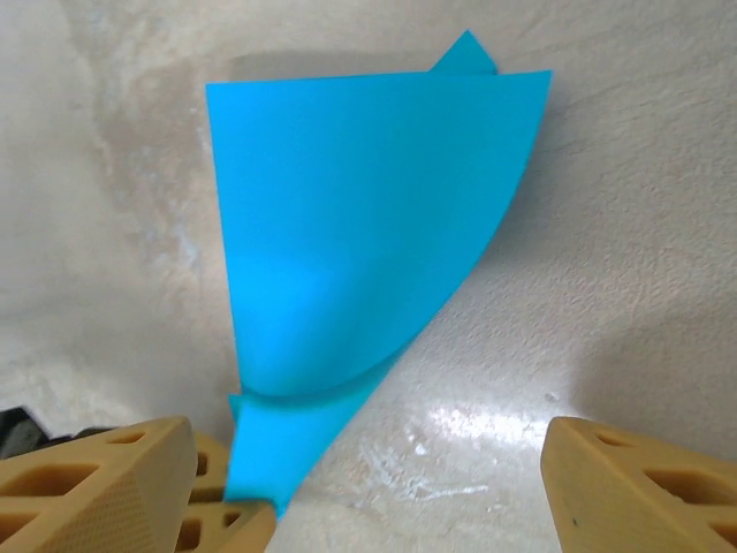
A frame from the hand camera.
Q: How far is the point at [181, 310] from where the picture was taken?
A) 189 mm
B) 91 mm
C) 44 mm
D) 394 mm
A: A)
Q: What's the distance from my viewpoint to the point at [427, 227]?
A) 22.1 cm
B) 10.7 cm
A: B)
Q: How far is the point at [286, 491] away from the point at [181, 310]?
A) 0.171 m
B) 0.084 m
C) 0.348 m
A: B)
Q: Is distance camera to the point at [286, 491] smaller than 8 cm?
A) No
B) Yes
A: A)
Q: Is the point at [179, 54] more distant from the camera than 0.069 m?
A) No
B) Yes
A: B)
